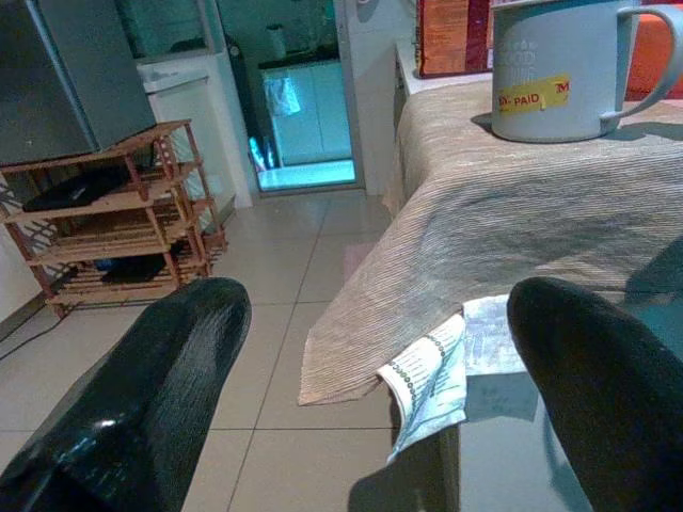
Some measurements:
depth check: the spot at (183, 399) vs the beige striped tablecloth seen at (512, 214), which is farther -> beige striped tablecloth seen at (512, 214)
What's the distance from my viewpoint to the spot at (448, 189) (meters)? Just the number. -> 0.250
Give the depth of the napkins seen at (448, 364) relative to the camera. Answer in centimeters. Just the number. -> 28.2
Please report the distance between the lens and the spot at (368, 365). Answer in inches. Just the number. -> 10.0
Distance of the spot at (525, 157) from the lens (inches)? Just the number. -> 9.9
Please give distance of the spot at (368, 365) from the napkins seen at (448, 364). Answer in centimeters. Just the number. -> 6.1
